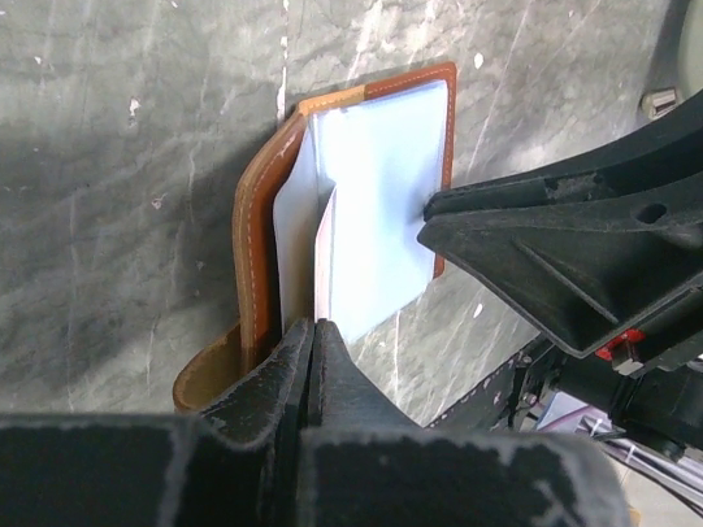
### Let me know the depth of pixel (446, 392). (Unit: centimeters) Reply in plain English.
Seen from the camera, pixel (446, 392) lies at a depth of 34.1 cm.

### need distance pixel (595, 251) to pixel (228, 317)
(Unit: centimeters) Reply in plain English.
The Euclidean distance from pixel (595, 251) to pixel (228, 317) measures 13.3 cm.

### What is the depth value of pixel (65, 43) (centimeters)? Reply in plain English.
From the viewpoint of this photo, pixel (65, 43) is 10.9 cm away.

